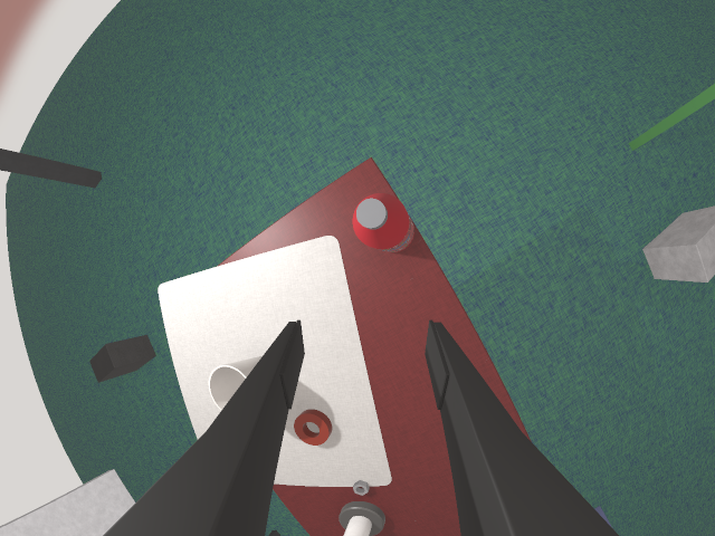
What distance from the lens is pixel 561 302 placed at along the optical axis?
3.969ft

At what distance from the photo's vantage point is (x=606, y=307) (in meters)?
1.151

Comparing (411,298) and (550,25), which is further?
(550,25)

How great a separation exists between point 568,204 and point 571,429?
108.4 cm

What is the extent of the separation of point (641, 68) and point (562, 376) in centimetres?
177.3

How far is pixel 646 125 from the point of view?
3.461 ft

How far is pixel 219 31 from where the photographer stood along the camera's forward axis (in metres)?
1.645

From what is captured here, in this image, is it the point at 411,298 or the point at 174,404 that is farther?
the point at 174,404

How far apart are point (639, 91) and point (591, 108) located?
0.420 meters

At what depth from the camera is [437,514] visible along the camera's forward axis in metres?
0.463

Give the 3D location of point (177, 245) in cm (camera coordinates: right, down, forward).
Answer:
(-107.5, -13.6, 168.7)

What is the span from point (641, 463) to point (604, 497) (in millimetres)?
288

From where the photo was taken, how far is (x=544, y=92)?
1199 mm

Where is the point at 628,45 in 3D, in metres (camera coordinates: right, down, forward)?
(1.574, -1.295, 1.034)

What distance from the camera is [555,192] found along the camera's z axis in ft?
3.967

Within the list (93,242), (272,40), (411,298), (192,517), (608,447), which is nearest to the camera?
(192,517)

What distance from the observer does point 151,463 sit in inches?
72.60
